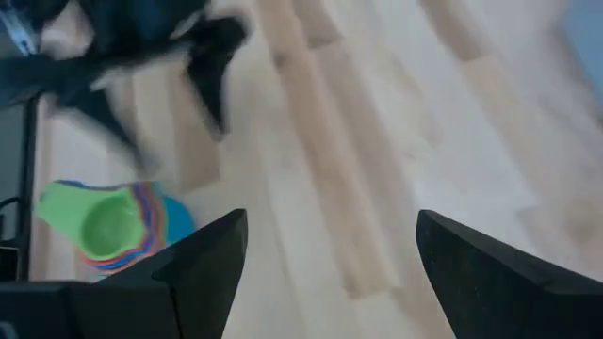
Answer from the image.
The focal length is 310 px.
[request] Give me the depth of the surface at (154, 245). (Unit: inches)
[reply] roughly 9.5in
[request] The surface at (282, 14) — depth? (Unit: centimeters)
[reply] roughly 37.0cm
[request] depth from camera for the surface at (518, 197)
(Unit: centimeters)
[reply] roughly 25.4cm
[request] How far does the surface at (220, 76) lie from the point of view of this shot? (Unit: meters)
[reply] roughly 0.263m
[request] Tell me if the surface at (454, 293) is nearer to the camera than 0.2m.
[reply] yep
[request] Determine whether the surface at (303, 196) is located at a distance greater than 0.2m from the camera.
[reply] yep
